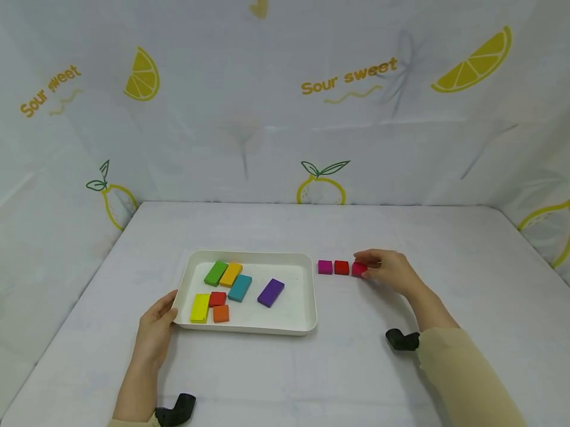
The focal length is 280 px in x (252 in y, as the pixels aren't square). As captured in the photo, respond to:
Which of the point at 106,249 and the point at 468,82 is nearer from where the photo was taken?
the point at 468,82

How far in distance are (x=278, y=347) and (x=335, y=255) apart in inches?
9.89

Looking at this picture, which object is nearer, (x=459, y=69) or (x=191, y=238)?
(x=459, y=69)

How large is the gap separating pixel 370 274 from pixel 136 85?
0.630 metres

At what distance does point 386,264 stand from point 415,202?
32.1cm

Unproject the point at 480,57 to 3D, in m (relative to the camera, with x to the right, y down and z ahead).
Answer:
(0.335, -0.299, 0.521)

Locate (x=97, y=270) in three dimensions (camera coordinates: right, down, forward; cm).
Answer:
(-43.6, 14.9, 60.1)

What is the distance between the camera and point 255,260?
0.626 m

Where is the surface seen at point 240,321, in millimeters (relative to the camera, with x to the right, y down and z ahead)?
(-84, 226, 519)

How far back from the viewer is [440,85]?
1.819ft

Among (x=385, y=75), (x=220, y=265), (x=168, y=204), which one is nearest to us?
(x=385, y=75)

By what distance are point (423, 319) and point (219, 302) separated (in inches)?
14.06

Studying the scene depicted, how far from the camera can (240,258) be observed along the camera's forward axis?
627mm

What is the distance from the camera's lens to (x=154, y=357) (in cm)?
40.3

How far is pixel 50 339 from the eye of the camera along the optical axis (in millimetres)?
465

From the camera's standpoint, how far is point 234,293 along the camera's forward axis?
55.8 centimetres

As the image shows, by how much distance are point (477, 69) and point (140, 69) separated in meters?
0.615

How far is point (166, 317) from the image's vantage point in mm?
460

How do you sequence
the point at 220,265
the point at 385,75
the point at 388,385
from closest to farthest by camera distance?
1. the point at 388,385
2. the point at 385,75
3. the point at 220,265

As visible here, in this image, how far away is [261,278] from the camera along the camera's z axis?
59.2 centimetres

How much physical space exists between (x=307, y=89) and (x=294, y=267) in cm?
40.5

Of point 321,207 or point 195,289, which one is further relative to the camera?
point 321,207

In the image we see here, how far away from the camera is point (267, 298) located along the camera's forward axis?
552mm
